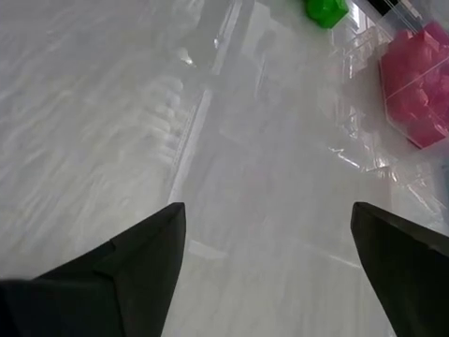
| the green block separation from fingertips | 33.3 centimetres |
